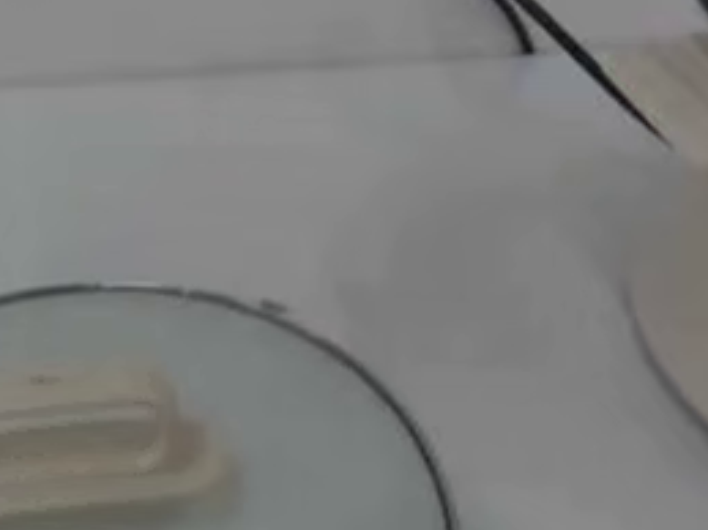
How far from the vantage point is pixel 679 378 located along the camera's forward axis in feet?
1.339

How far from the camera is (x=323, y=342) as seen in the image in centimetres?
42.1

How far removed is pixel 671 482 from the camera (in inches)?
14.86

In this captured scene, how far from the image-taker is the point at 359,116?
62.5 centimetres

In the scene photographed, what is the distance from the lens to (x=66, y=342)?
15.70 inches

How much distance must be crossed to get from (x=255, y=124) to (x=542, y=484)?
328 mm

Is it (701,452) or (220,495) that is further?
(701,452)

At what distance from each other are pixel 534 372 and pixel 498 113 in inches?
10.25

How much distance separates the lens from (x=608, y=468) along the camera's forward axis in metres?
0.381

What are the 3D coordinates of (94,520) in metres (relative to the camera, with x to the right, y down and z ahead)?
(-0.096, 0.095, 0.320)

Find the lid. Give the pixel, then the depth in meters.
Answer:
[61,520], 0.318 meters

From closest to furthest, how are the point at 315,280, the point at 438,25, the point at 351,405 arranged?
the point at 351,405 < the point at 315,280 < the point at 438,25

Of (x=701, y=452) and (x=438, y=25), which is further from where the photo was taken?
(x=438, y=25)

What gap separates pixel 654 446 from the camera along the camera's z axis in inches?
15.50

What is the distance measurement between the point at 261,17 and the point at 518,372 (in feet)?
1.131

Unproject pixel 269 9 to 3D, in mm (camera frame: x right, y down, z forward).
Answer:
(-62, -177, 646)

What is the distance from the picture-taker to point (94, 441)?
299 millimetres

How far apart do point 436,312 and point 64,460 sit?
0.702 feet
